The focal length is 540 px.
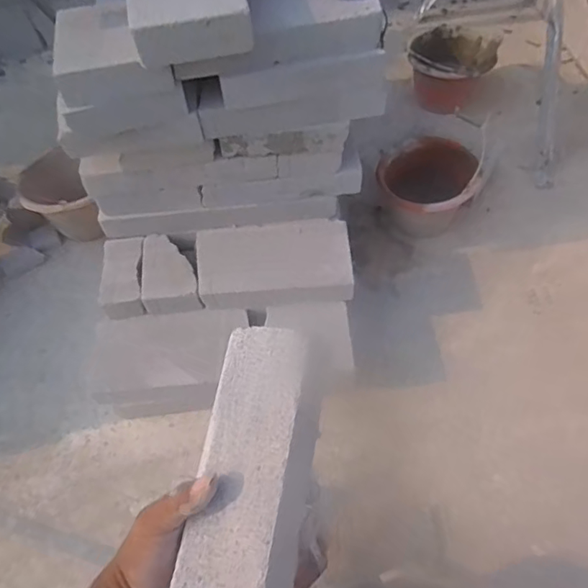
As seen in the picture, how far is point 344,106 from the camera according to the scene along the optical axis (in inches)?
45.33

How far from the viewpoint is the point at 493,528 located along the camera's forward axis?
1214 millimetres

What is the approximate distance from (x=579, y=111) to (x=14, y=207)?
181.2cm

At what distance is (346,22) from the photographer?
99.6cm

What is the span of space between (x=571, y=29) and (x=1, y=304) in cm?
226.3

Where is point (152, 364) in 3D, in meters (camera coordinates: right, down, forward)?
(-0.363, 0.181, 1.374)

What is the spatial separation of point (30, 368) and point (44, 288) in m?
0.255

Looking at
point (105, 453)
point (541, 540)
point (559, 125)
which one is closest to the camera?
point (541, 540)

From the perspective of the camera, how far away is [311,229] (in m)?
1.381

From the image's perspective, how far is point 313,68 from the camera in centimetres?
106.6

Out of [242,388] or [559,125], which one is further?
[559,125]

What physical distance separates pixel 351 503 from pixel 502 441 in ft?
1.370

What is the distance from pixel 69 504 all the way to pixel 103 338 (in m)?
0.410

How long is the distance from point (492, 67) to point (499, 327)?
93.1 cm

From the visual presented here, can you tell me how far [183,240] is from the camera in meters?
1.427

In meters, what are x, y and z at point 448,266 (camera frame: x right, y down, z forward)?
(0.458, -0.081, 1.602)

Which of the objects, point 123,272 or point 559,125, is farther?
point 559,125

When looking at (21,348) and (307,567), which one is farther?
(21,348)

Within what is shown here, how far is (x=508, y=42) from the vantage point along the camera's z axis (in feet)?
7.051

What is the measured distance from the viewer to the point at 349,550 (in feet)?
3.863

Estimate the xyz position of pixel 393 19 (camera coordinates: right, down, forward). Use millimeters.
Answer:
(424, -1171, 2317)

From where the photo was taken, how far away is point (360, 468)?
1.270m

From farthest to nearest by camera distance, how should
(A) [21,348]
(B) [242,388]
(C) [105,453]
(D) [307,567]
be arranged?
1. (A) [21,348]
2. (C) [105,453]
3. (D) [307,567]
4. (B) [242,388]
